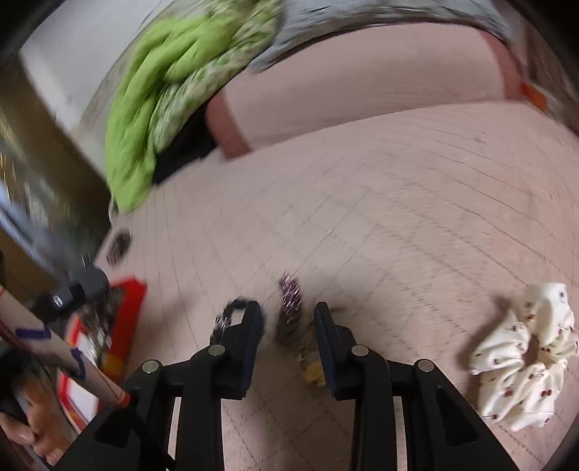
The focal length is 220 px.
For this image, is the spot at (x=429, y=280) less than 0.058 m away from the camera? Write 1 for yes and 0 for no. 0
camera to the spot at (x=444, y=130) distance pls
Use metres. 0.232 m
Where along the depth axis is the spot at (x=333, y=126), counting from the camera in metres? 0.372 m
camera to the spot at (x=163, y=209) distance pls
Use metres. 0.467 m
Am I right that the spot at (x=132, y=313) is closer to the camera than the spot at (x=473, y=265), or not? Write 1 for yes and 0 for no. 0
